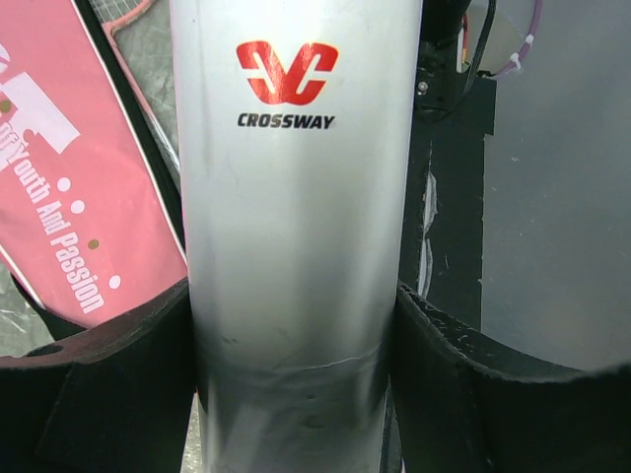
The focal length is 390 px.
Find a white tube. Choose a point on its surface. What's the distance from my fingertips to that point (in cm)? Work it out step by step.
Where the fingertips would meet: pixel (298, 284), depth ≈ 14.9 cm
White tube: pixel (294, 89), depth ≈ 7.6 cm
Forward = object depth - fingertip depth = 7.6 - 14.9 = -7.3 cm
Right of the fingertips ≈ 0.2 cm
Down from the fingertips ≈ -4.7 cm
Distance = sqrt(forward^2 + right^2 + down^2) = sqrt((-7.3)^2 + 0.2^2 + (-4.7)^2) = 8.7 cm
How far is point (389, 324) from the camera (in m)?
0.11
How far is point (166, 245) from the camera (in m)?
0.29
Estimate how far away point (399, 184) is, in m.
0.10
